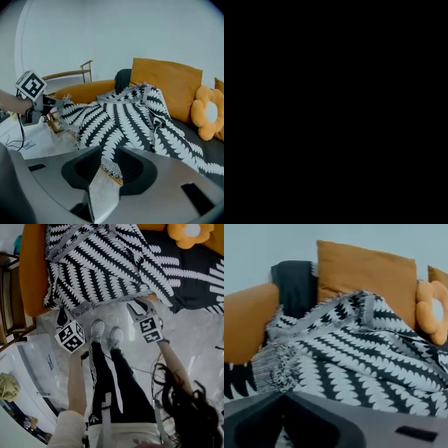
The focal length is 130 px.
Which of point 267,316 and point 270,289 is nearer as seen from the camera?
point 267,316

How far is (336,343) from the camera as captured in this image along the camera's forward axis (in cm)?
39.9

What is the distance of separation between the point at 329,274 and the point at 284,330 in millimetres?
283

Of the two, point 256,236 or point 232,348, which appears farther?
point 256,236

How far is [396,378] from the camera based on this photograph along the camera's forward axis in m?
0.308

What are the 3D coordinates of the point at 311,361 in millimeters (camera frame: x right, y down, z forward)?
(-58, 63, 314)

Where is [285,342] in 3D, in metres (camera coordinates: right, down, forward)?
(-0.138, 0.020, 0.336)

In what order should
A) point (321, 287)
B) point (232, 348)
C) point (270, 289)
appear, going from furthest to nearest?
point (321, 287)
point (270, 289)
point (232, 348)

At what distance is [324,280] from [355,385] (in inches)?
15.36

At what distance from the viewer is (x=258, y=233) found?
462mm

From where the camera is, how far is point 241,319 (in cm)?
19.5

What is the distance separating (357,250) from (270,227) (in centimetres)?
45.2

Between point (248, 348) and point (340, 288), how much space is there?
1.294 feet

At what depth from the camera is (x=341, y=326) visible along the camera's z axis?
49.7 centimetres

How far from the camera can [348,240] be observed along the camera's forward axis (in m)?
0.613

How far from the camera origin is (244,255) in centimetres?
48.5

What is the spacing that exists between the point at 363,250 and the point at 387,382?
481 millimetres

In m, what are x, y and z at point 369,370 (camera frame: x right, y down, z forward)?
(0.081, 0.079, 0.313)

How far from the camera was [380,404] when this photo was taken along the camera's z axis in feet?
0.807

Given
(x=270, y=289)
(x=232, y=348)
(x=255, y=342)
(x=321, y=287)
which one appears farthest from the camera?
(x=321, y=287)

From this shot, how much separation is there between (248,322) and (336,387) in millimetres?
231

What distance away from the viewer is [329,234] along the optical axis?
0.574 meters

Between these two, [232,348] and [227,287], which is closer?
[232,348]
